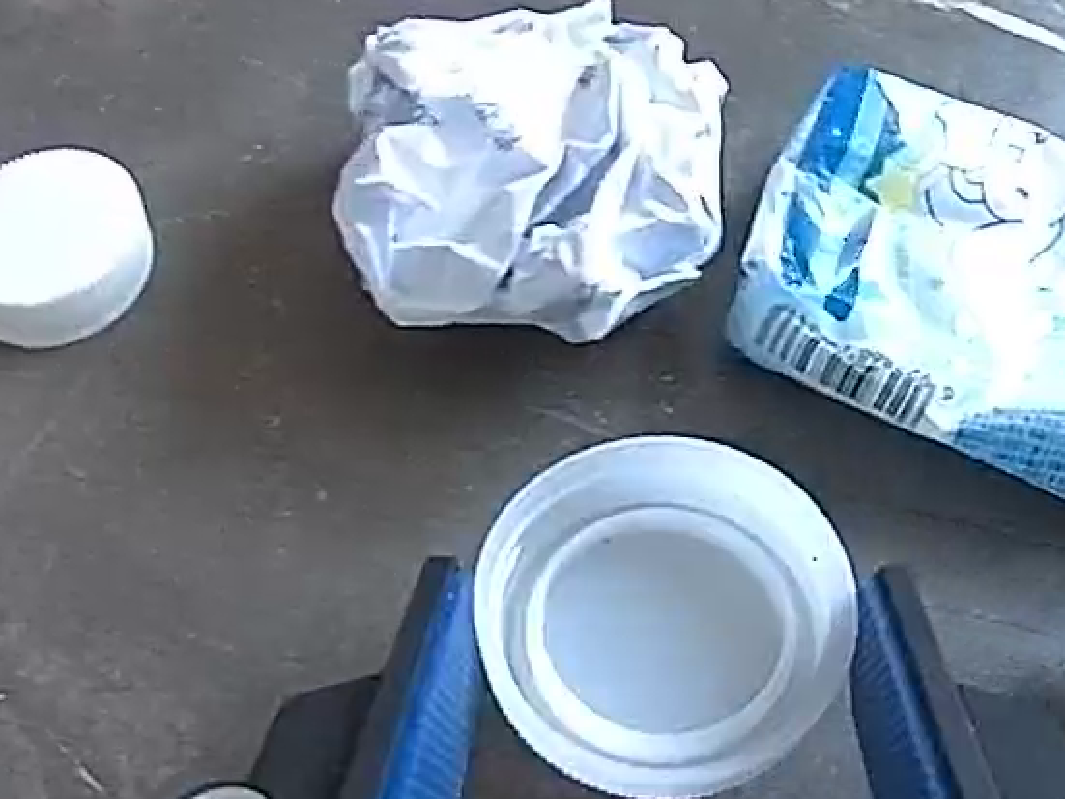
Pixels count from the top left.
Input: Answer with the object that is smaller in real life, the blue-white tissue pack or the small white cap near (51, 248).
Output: small white cap
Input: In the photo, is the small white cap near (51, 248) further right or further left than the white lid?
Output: left
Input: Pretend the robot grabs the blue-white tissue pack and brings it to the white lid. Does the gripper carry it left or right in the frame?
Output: left
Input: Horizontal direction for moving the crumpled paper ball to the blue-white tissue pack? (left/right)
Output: right
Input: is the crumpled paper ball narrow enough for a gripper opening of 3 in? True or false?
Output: true
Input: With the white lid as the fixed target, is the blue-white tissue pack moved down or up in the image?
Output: down
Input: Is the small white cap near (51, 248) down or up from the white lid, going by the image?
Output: up
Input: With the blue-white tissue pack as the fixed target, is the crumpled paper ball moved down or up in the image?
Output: down
